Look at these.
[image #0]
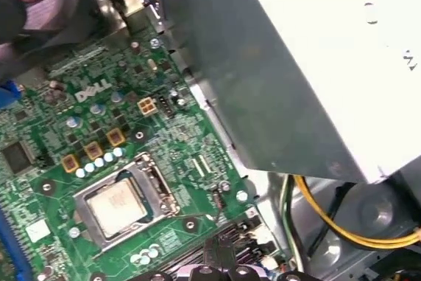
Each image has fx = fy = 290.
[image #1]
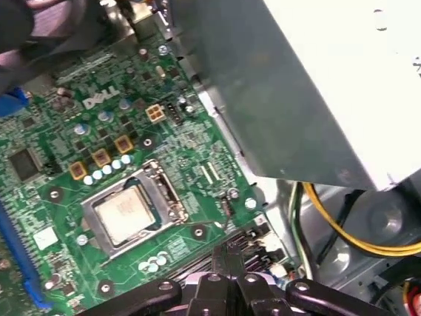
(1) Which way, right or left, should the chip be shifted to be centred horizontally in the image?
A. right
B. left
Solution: A
